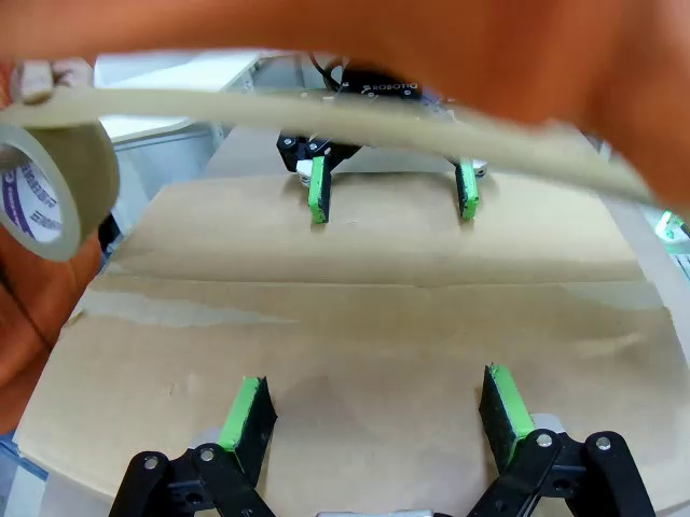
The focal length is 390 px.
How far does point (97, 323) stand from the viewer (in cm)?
19.1

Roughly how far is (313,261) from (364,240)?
0.037 metres

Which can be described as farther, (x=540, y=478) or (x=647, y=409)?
(x=647, y=409)

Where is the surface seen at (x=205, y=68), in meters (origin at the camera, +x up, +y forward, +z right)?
(0.607, 1.054, -0.431)

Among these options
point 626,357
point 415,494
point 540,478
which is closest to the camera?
point 540,478

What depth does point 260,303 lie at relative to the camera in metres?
0.206

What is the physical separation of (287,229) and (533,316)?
0.547 feet

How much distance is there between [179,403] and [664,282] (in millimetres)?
432

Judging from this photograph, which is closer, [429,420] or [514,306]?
[429,420]

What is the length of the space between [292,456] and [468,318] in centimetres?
9.8

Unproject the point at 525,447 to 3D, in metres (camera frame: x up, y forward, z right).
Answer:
(-0.048, 0.086, 0.047)

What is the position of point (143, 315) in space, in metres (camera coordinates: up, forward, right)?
(-0.027, 0.192, -0.109)

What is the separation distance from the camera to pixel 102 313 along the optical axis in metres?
0.196

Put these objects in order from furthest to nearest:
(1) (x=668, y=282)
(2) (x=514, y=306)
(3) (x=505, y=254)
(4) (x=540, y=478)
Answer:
(1) (x=668, y=282), (3) (x=505, y=254), (2) (x=514, y=306), (4) (x=540, y=478)

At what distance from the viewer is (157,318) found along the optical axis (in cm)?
19.0

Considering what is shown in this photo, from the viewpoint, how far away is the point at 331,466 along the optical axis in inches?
4.99

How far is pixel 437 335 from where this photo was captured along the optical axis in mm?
167

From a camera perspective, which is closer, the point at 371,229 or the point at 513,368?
the point at 513,368

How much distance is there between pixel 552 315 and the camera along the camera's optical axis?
0.168 meters

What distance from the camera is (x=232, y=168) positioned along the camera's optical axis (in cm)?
52.0

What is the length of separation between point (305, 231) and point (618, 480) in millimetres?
229

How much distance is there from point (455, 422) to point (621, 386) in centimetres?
7.7

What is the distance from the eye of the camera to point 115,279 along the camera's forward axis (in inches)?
8.54
